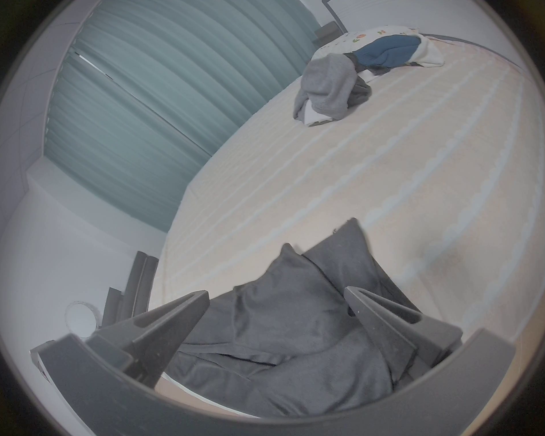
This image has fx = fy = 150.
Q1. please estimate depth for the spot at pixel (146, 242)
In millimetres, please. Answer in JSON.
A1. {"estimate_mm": 1909}

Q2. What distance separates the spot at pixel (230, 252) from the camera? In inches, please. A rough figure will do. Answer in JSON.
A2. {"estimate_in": 13}

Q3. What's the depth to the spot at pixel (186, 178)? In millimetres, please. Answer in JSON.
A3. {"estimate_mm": 1624}

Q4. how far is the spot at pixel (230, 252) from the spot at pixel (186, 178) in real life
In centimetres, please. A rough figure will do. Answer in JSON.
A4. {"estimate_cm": 171}

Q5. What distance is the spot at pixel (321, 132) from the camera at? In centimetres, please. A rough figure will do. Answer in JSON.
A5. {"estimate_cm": 31}

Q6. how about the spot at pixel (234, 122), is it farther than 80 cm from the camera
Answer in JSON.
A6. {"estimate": true}

